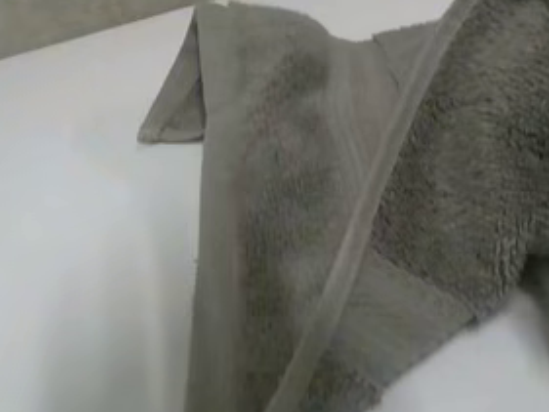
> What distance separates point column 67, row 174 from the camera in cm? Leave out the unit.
44.6
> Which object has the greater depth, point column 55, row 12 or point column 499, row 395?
point column 55, row 12
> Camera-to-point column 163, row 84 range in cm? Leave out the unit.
52.8
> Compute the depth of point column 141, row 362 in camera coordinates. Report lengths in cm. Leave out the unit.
29.7
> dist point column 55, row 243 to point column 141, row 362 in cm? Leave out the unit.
11.3
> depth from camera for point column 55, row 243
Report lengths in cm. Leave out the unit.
38.6
